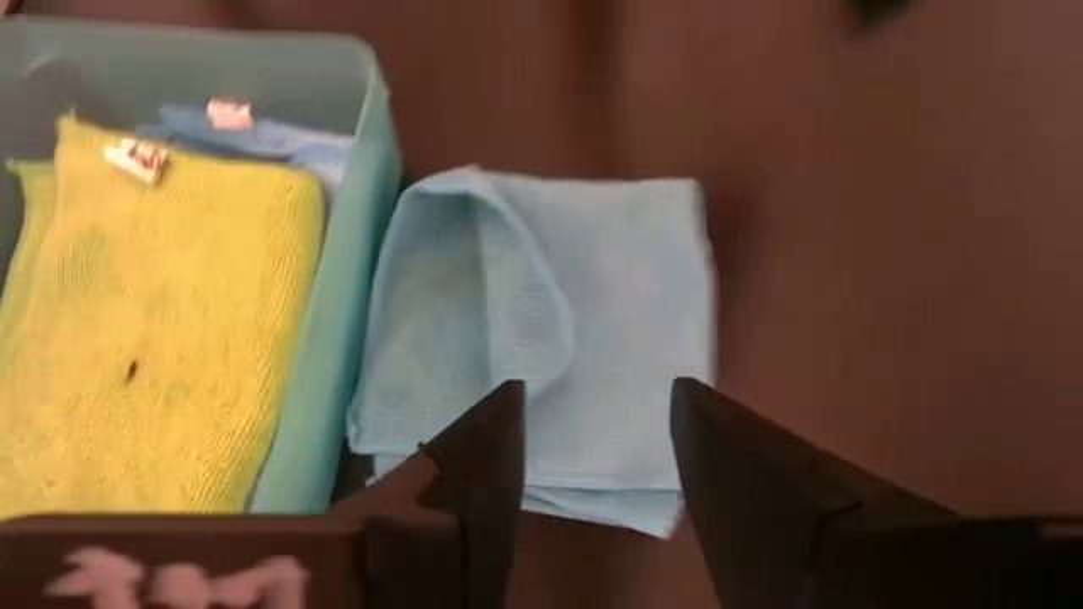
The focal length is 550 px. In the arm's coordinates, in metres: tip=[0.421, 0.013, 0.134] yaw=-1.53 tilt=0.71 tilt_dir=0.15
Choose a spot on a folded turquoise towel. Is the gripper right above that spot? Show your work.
Folded turquoise towel: pixel (559, 322)
Spot straight below the gripper: (598, 456)
Gap right in the picture ≈ -0.016 m
Gap up in the picture ≈ 0.058 m
Picture right, in the arm's axes = (cos(yaw), sin(yaw)) = (cos(-1.53), sin(-1.53)) = (0.041, -0.999)
Picture up, in the arm's axes = (-sin(yaw), cos(yaw)) = (0.999, 0.041)
Move = gap right · picture right + gap up · picture up = -0.016 · (0.041, -0.999) + 0.058 · (0.999, 0.041) = (0.057, 0.018) m
Goal = tip + move = (0.421, 0.013) + (0.057, 0.018) = (0.478, 0.031) m
Length of the move = √(0.057² + 0.018²) = 0.060 m
Lined up (within 0.02 m)? 0.060 ≥ 0.02, so no
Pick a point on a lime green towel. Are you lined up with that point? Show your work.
Lime green towel: pixel (171, 305)
Spot straight below the gripper: (598, 456)
Gap right in the picture ≈ -0.180 m
Gap up in the picture ≈ 0.060 m
Picture right, in the arm's axes = (cos(yaw), sin(yaw)) = (cos(-1.53), sin(-1.53)) = (0.041, -0.999)
Picture up, in the arm's axes = (-sin(yaw), cos(yaw)) = (0.999, 0.041)
Move = gap right · picture right + gap up · picture up = -0.180 · (0.041, -0.999) + 0.060 · (0.999, 0.041) = (0.053, 0.182) m
Goal = tip + move = (0.421, 0.013) + (0.053, 0.182) = (0.474, 0.195) m
Length of the move = √(0.053² + 0.182²) = 0.190 m
Lined up (within 0.02 m)? 0.190 ≥ 0.02, so no
